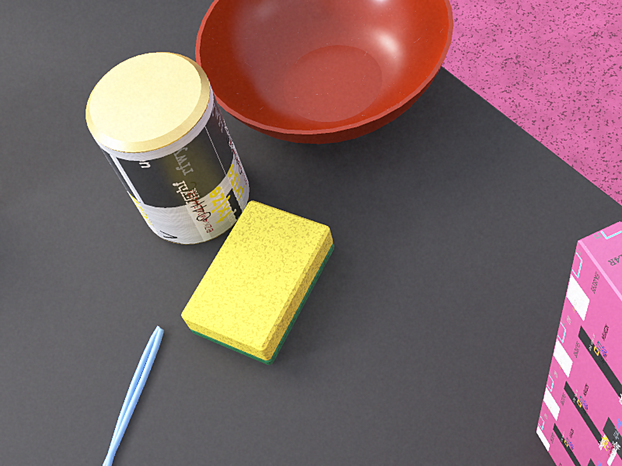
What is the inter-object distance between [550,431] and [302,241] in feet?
0.594

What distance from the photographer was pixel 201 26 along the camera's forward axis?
577 millimetres

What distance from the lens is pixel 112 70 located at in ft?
1.616

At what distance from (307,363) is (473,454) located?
10.9 cm

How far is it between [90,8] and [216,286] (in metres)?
0.313

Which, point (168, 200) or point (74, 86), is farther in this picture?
point (74, 86)

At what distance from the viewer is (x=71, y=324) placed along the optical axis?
0.536m

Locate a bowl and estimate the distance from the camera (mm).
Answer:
(322, 62), 612 mm

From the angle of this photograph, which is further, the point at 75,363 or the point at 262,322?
the point at 75,363

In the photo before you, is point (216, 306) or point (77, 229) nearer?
point (216, 306)

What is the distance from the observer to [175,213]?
51.6 cm

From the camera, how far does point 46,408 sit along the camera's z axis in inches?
20.00

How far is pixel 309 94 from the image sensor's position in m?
0.598

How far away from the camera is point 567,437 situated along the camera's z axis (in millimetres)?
398

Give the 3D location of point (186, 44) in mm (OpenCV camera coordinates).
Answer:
(-97, -147, 650)

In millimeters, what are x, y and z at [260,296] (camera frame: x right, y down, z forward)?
(-30, 38, 496)

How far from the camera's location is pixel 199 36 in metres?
0.572

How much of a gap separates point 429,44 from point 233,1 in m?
0.144
